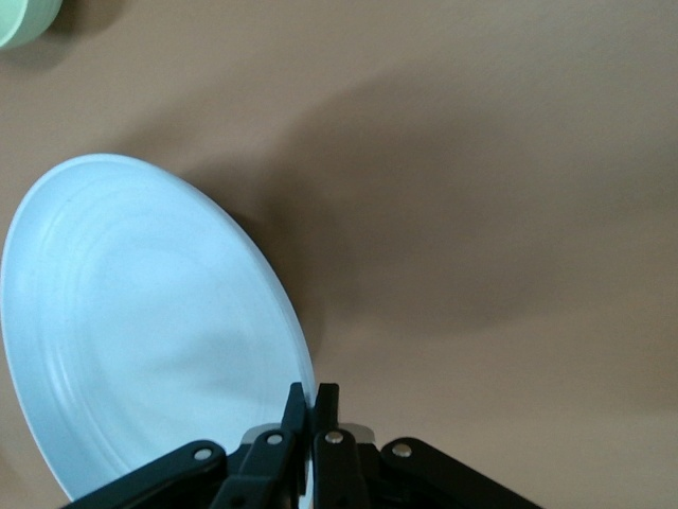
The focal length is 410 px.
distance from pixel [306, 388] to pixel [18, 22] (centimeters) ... 32.5
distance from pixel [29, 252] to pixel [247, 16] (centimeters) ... 20.5
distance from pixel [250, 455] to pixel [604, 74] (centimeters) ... 28.3
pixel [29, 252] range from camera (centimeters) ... 20.6
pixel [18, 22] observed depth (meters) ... 0.282
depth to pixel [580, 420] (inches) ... 13.3
